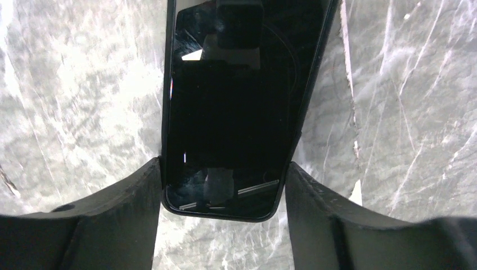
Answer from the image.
Report fingertip-to-marble at (388,140) range. Measure in centimeters. Roughly 9.9cm.
Report fingertip-to-phone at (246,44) range. Measure in centimeters. Roughly 7.1cm.
